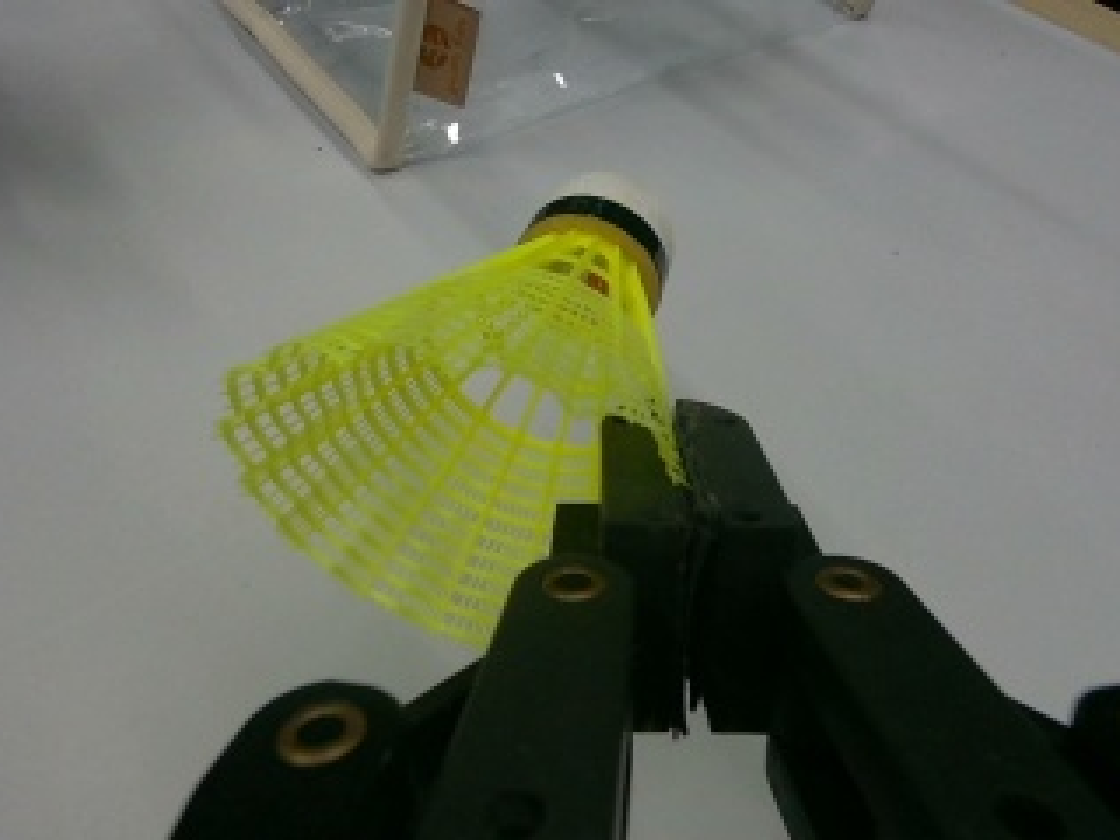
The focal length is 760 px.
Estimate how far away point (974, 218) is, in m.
0.27
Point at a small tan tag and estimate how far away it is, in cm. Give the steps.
Location: (446, 47)
Opposite edges: (420, 46), (475, 55)
Size in pixels = √((475 - 420)² + (55 - 46)²) = 56 px
True size ≈ 1.8 cm
Distance = focal length × true size / size in pixels = 760 × 1.8 / 56 = 24.4 cm
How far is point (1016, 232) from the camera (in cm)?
26.3
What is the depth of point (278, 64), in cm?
30.0
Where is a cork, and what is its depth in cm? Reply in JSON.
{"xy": [607, 215], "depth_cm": 12.9}
